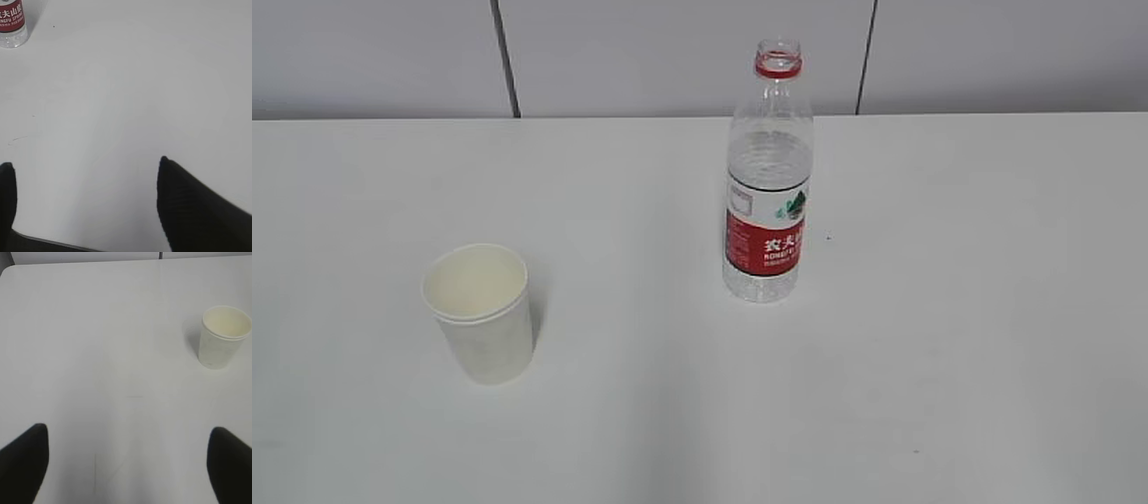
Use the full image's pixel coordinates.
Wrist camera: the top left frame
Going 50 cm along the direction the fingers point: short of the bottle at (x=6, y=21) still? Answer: No
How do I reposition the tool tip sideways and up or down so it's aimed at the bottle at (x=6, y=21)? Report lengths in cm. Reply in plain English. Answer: 12.8 cm to the left and 3.8 cm up in the end effector's frame.
